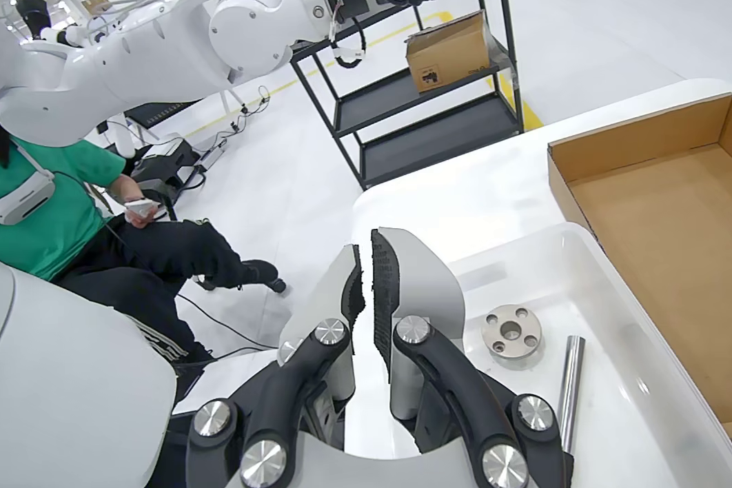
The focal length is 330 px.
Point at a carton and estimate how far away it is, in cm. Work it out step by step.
Position in the image: (452, 51)
Edges: (409, 66), (491, 38)
Apparent size = √((491 - 409)² + (66 - 38)²) = 87 px
Actual size ≈ 30.9 cm
Depth = focal length · actual size / apparent size = 330 · 30.9 / 87 = 117.2 cm
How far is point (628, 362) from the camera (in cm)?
28.3
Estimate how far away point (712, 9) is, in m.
1.560
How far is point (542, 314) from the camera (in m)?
0.340
